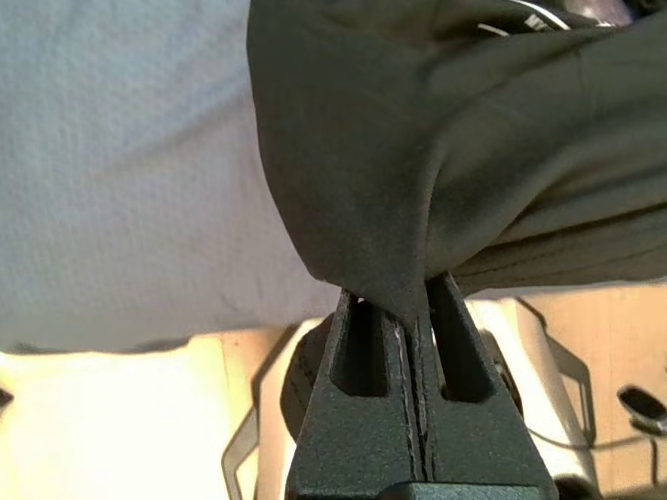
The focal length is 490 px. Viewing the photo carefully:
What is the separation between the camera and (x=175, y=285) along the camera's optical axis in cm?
34.7

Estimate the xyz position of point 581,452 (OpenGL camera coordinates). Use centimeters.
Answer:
(38.1, -31.2, -73.0)

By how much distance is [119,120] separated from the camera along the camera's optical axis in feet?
1.051

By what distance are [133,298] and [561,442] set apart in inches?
25.67

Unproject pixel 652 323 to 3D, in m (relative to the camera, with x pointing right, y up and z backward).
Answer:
(0.714, -0.165, -1.067)

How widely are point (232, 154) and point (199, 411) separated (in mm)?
690

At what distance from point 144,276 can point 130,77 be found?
0.426ft

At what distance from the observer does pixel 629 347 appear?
3.499 feet

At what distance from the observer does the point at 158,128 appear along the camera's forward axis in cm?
32.3

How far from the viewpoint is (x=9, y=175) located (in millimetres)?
321

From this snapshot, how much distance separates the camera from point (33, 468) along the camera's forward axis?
2.830 feet

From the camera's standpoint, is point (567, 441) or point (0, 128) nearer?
point (0, 128)

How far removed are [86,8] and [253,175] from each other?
144mm

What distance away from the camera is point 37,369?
2.766 feet

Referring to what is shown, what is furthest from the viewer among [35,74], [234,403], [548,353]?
[234,403]

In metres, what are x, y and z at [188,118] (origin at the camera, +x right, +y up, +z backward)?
(-0.094, 0.085, -0.324)

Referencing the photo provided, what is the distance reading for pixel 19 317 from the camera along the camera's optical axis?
1.175 ft

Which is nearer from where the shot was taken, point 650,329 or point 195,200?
point 195,200

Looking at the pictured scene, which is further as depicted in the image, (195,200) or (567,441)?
(567,441)

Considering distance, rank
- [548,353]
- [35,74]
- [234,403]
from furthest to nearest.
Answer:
[234,403] > [548,353] > [35,74]

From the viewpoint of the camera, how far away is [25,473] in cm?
86.2

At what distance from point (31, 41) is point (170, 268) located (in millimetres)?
163

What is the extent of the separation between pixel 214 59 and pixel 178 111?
0.041 m
